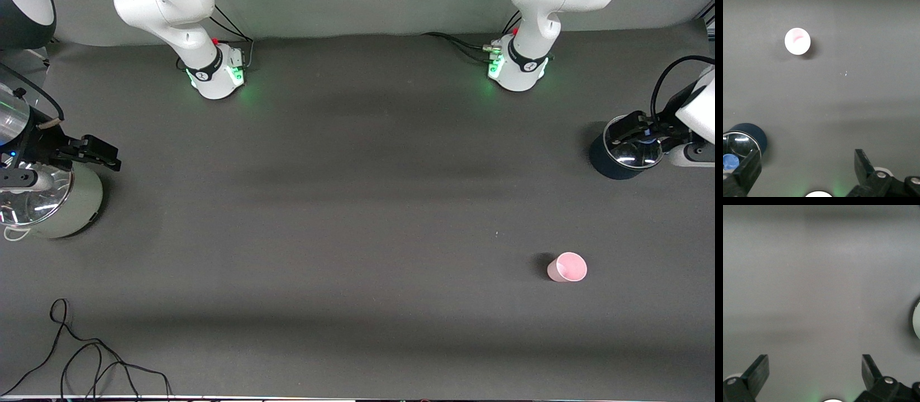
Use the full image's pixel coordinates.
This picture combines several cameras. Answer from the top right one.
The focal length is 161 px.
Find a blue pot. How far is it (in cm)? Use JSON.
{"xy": [746, 132], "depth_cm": 55.4}
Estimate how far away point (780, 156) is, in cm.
65.9
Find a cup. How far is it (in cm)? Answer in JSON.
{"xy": [797, 40], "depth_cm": 52.3}
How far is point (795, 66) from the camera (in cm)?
57.4
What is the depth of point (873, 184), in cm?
9.7
